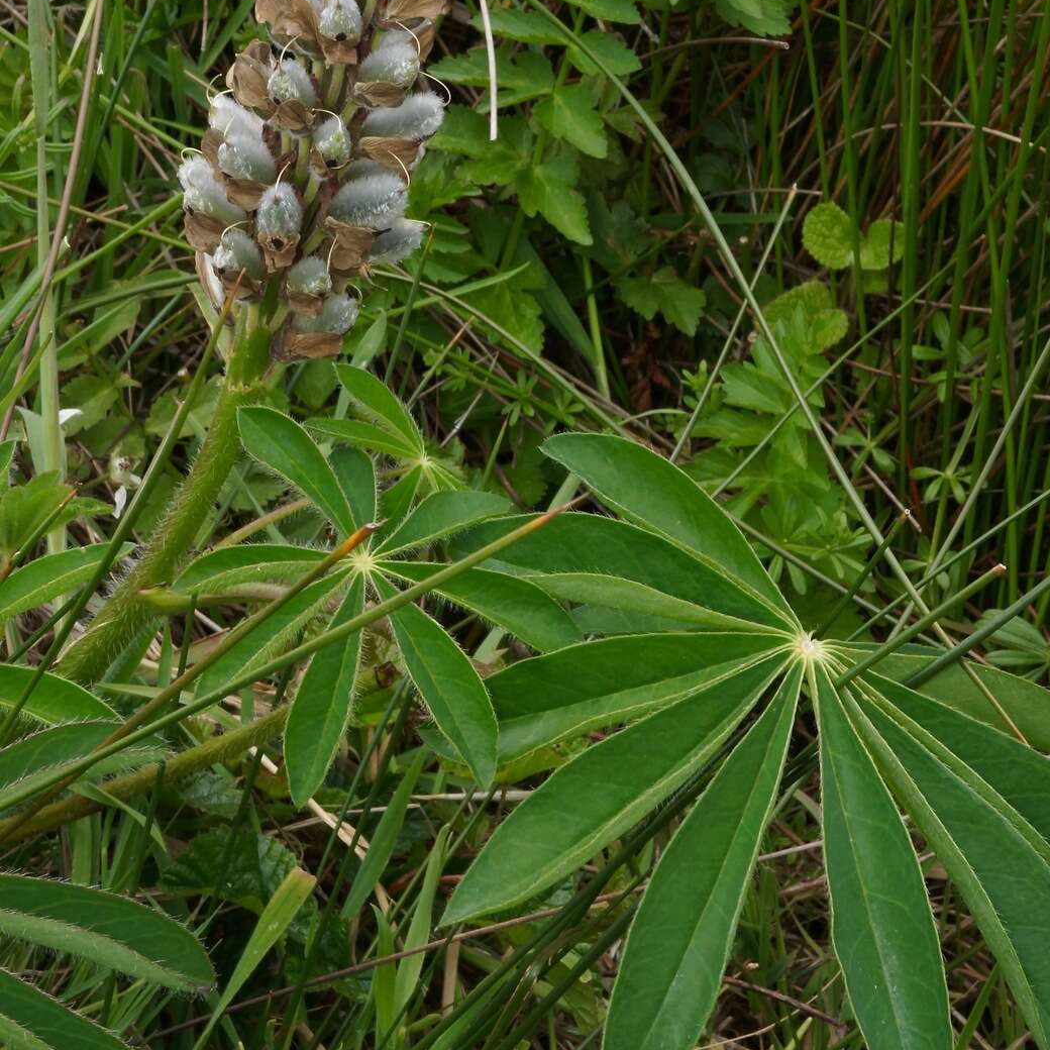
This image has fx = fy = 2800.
Question: Find the depth of the palmate leaf near (868, 798). Give it in inches. Just the number.
Answer: 19

Question: Depth to the green stem near (174, 524), please. Give it in inches. Just the number.
Answer: 21

Question: Measure how far the green stem near (174, 524) and the green leaflet near (884, 942) are from each other. Give it in inches. Just the number.
Answer: 6

